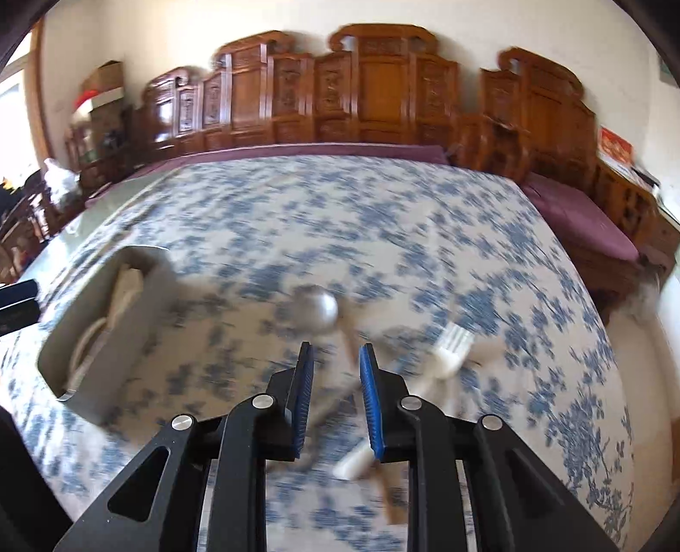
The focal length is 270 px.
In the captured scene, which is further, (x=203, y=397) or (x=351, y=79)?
(x=351, y=79)

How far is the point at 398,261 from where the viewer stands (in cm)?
30.4

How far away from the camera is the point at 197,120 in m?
1.240

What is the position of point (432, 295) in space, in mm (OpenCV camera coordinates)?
(96, 20, 262)

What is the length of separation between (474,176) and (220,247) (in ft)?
1.801

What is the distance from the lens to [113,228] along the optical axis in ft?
1.432

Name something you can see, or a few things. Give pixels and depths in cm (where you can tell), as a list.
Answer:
- tray (105, 336)
- metal spoon (321, 312): 24.2 cm

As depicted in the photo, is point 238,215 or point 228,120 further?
point 228,120

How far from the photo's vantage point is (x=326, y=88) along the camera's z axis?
1.046 m

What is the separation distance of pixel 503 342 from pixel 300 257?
9.57 inches

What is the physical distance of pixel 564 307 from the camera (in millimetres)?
238

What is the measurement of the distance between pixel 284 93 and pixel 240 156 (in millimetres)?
407

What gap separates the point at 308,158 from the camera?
0.611 m

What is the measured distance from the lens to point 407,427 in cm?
6.9

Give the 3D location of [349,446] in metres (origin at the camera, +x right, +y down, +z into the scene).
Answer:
(0.007, 0.118, 0.158)

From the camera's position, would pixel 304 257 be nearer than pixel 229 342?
No

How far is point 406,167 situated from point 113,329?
0.590m

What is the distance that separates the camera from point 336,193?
17.54 inches
